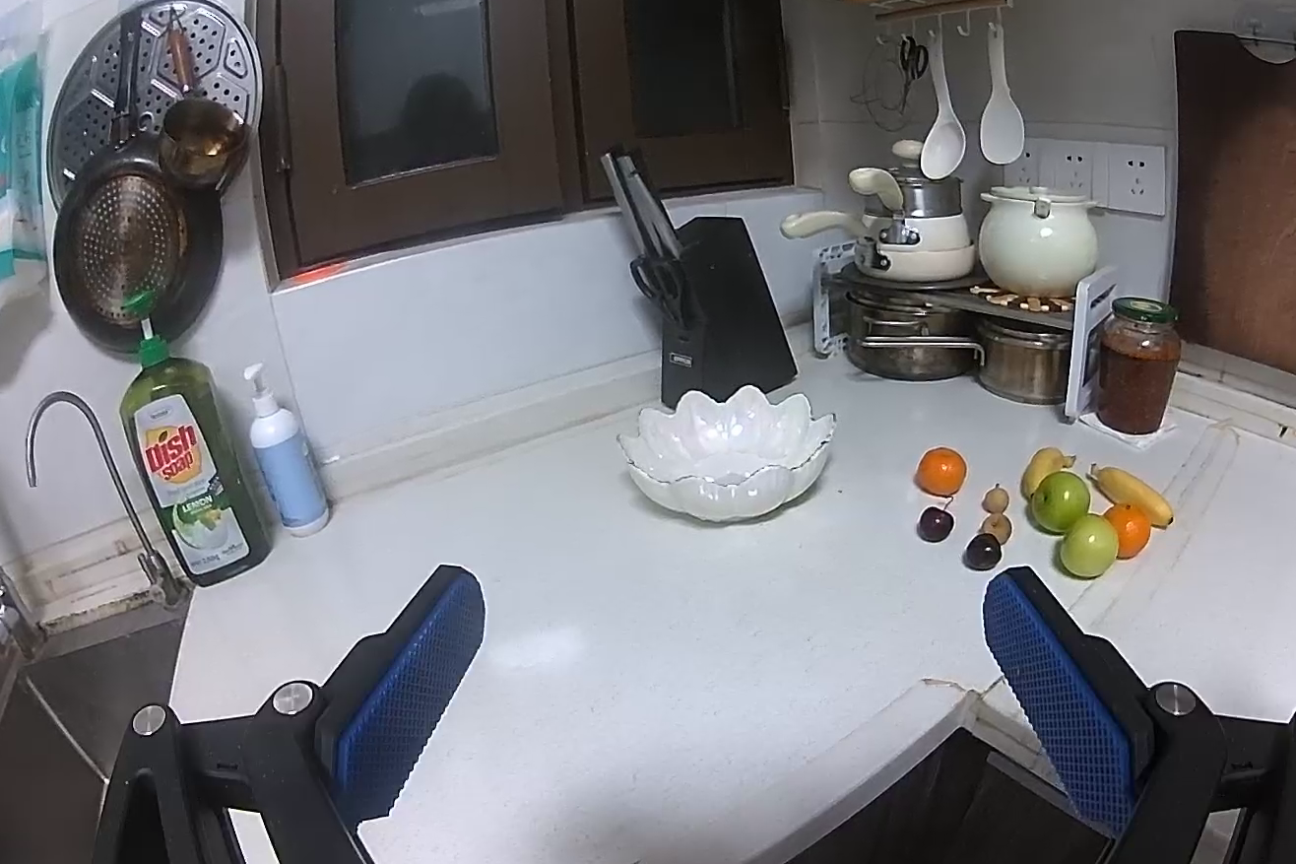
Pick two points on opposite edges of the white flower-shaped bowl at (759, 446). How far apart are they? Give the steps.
Physical size ≈ 18.4 cm
Opposite edges: (630, 464), (828, 445)
Size in pixels = √((828 − 630)² + (464 − 445)²) = 199 px
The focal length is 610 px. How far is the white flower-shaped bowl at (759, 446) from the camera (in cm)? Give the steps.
Distance from the camera = focal length × physical size ÷ size in pixels = 610 × 18.4 ÷ 199 = 56.4 cm
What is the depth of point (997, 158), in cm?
68.8
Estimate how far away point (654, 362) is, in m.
0.80
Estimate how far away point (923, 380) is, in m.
0.81
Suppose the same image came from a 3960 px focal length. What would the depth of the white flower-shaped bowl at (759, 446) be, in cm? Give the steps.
Distance from the camera = focal length × physical size ÷ size in pixels = 3960 × 18.4 ÷ 199 = 366.2 cm
